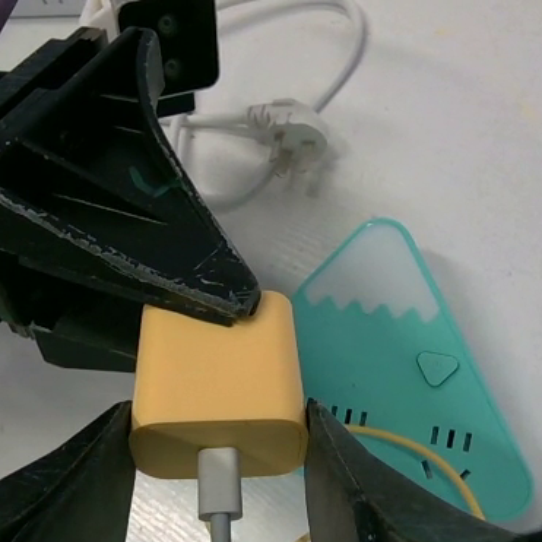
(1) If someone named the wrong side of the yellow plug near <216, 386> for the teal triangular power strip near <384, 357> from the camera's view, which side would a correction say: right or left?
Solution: right
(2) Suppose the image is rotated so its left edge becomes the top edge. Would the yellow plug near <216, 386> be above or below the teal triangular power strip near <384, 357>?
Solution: above
